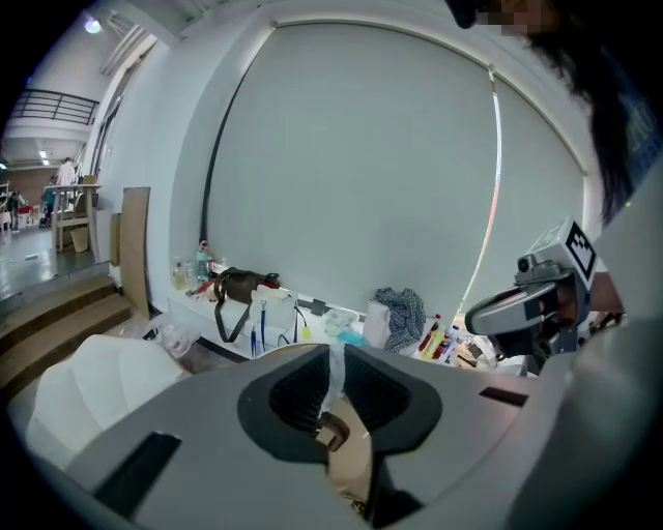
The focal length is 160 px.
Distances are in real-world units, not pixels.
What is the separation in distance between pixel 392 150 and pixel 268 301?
95.4 centimetres

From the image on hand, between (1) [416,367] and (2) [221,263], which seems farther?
(2) [221,263]

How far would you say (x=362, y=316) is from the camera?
88.2 cm

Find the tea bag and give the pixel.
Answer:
(333,374)

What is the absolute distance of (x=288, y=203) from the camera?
0.784 metres

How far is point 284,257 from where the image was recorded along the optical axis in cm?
86.3

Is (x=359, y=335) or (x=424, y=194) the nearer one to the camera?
(x=424, y=194)

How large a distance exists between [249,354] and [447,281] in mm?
1230

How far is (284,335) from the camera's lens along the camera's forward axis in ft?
2.347

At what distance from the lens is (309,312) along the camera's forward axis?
94.6 centimetres

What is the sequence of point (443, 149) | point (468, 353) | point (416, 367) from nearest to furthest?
1. point (416, 367)
2. point (443, 149)
3. point (468, 353)

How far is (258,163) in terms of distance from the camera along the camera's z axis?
0.748 meters

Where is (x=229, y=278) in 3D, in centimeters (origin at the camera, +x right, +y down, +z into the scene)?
(-62.9, 7.9, 84.6)

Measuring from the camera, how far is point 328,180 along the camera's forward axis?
729 millimetres

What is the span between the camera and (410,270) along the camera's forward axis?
77.8cm

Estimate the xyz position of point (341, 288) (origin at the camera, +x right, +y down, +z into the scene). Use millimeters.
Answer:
(44, 124, 858)

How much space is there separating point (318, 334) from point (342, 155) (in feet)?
3.031

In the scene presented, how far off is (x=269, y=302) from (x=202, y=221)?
785 mm
